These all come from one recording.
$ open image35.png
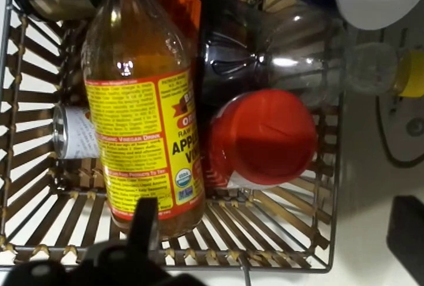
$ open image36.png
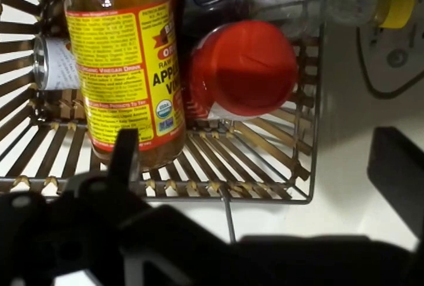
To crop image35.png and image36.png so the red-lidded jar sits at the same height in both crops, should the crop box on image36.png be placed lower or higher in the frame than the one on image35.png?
higher
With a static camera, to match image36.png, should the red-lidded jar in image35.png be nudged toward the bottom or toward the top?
toward the top
